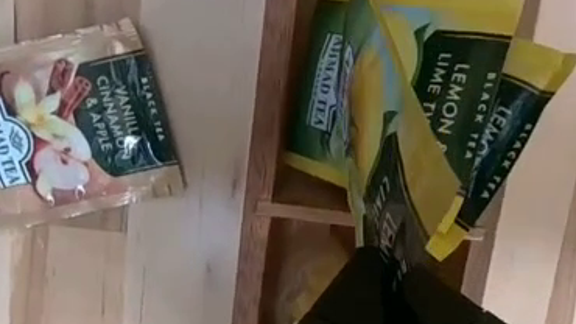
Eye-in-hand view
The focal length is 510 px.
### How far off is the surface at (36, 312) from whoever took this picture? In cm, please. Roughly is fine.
Approximately 21 cm

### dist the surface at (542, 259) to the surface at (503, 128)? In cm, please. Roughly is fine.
Approximately 10 cm

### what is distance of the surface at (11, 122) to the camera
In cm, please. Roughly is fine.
Approximately 19 cm

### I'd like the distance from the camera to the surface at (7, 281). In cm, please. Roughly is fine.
Approximately 21 cm

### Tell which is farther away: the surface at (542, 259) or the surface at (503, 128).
The surface at (542, 259)

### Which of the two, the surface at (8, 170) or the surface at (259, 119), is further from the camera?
The surface at (8, 170)

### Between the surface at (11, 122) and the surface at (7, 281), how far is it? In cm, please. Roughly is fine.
Approximately 6 cm

